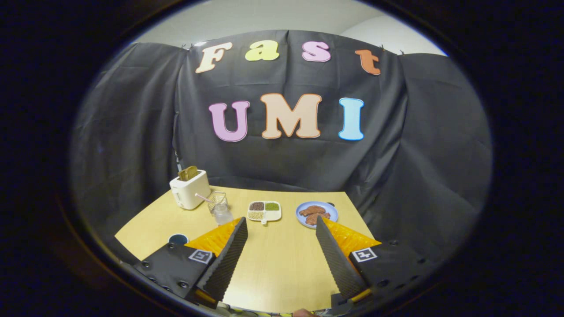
The distance from the camera to the wooden table seen at x=282, y=263 is 34.8 cm.
From the lens, the white toaster seen at x=189, y=189 is about 57.1 cm away.
Between the spot at pixel x=298, y=108 and the dark round coaster seen at x=178, y=239, the one that lies farther from the camera is the spot at pixel x=298, y=108.
Between the spot at pixel x=333, y=238 and the spot at pixel x=376, y=195, the one lying at greater depth is the spot at pixel x=376, y=195.
